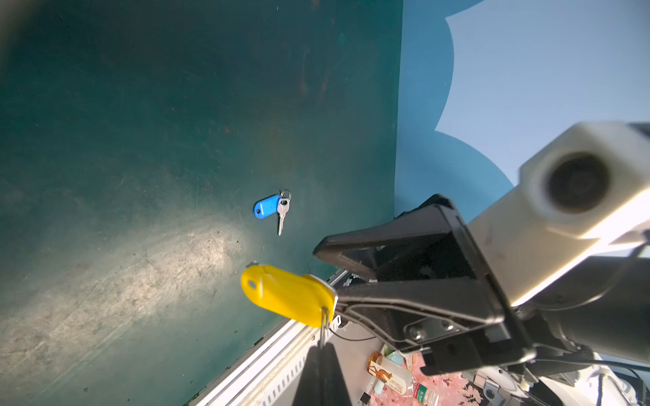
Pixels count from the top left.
**Reading the image from its top edge downward, does the blue tag @ [265, 209] come after the yellow-tagged key @ [296, 296]?**
no

**If the photo is trimmed a little at a time from the bottom, which of the yellow-tagged key @ [296, 296] or the blue tag @ [265, 209] gets cut off first?**
the yellow-tagged key

